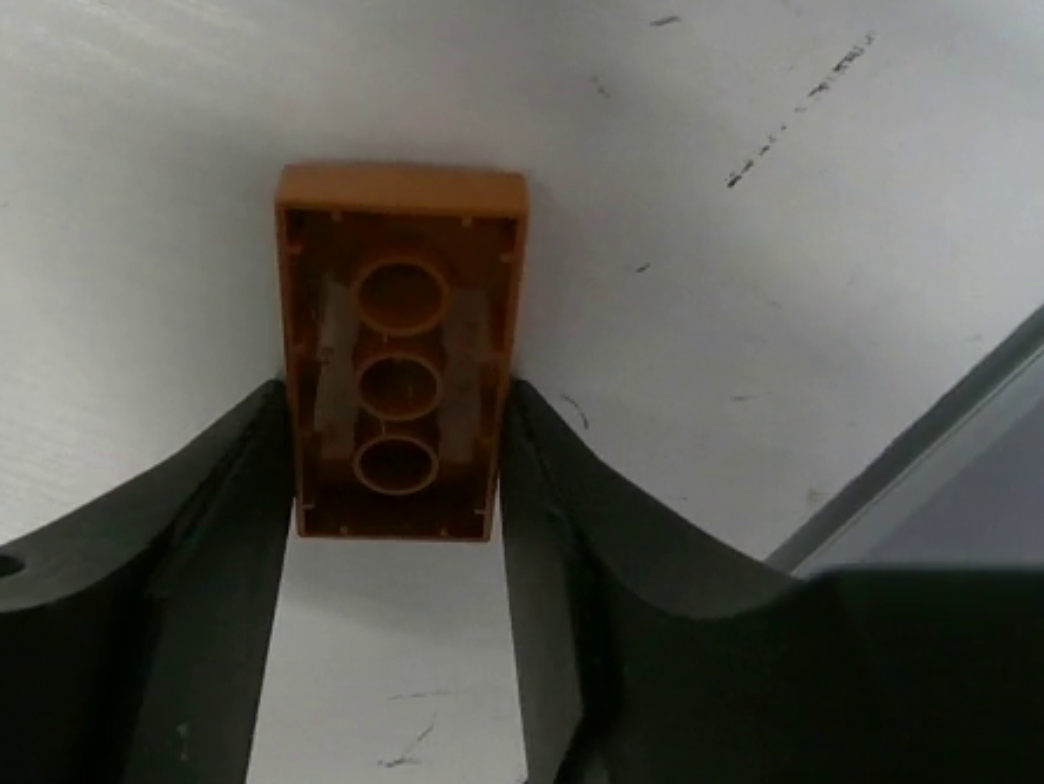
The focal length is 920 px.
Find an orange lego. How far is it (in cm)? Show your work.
Pixel: (400, 257)
Edge pixels: (287, 352), (510, 352)
Apparent size = 510 - 287 = 223 px
Physical size ≈ 3.1 cm
Distance from the camera = focal length · physical size / apparent size = 920 · 3.1 / 223 = 12.8 cm
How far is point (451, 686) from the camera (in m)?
0.199
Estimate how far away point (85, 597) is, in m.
0.063
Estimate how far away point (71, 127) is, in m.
0.119
